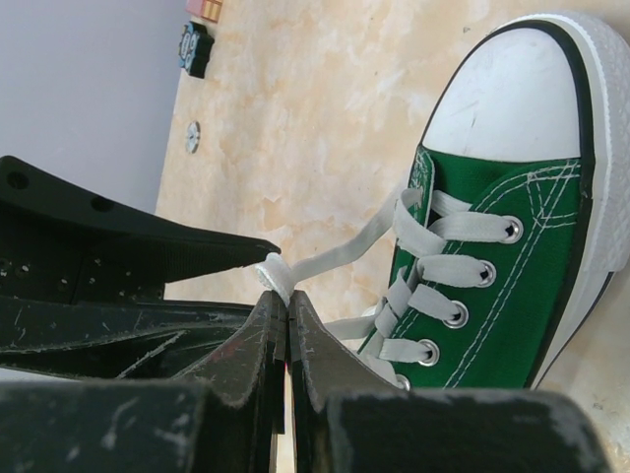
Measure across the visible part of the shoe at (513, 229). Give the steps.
Physical size ≈ 9.3 cm
Edges: (422, 139), (592, 307)
Size in pixels = √((592 − 422)² + (307 − 139)²) = 239 px
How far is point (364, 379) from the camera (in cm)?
7.6
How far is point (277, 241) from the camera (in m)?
0.356
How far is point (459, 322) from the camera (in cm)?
14.9
